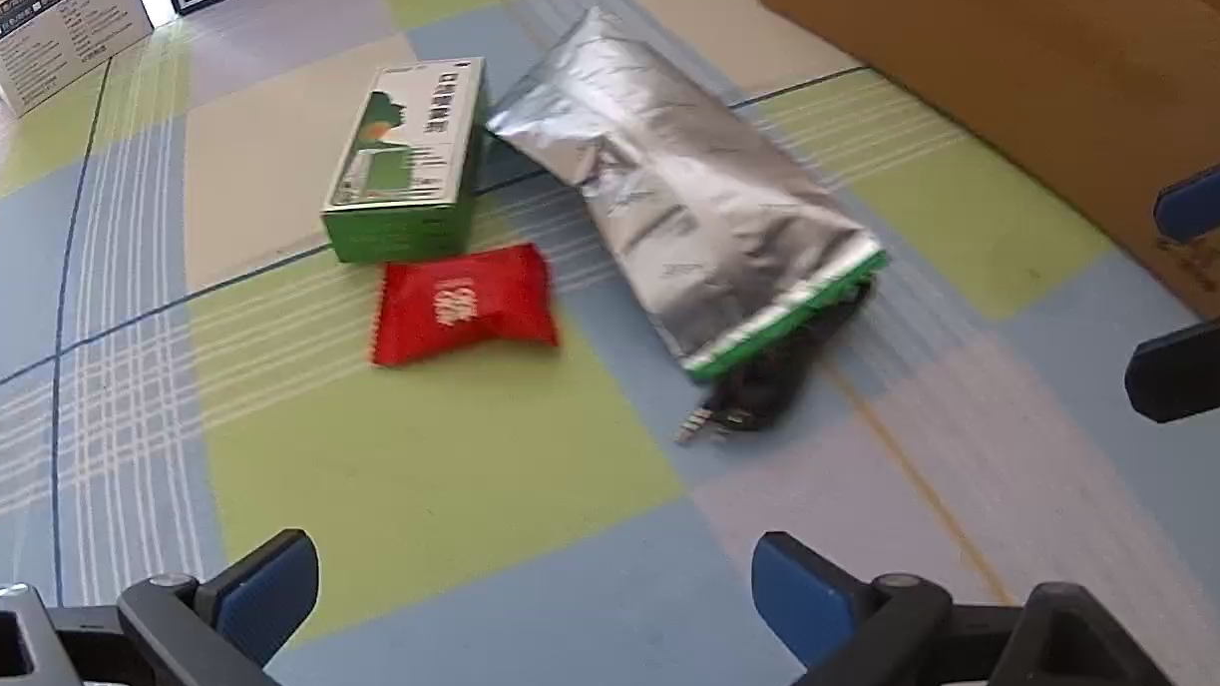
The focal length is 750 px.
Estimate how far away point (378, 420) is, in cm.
25.5
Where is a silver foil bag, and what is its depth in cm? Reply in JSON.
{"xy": [725, 239], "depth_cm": 24.6}
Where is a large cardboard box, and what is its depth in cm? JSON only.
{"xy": [1118, 45], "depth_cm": 22.0}
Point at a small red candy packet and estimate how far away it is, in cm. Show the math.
Location: (437, 307)
Edge pixels: (378, 315), (548, 293)
Size in pixels = sqrt((548 - 378)^2 + (315 - 293)^2) = 171 px
Real size ≈ 6.4 cm
Depth = focal length * real size / size in pixels = 750 * 6.4 / 171 = 28.1 cm
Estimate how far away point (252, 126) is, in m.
0.381
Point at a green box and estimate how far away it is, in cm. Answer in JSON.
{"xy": [403, 181], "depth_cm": 28.8}
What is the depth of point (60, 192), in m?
0.369
